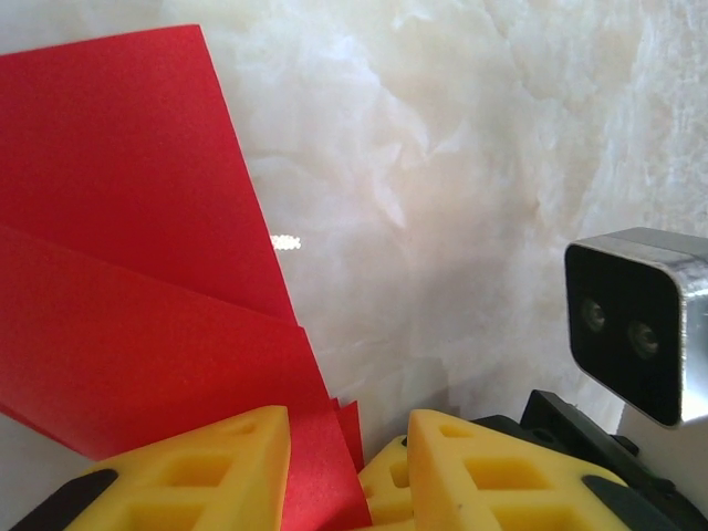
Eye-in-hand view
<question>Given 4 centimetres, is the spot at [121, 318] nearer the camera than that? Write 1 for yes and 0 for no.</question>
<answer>0</answer>
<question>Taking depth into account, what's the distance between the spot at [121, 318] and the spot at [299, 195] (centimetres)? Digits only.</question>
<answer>5</answer>
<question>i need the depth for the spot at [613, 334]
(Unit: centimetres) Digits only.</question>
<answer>11</answer>
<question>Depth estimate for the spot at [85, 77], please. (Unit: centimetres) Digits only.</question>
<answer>8</answer>
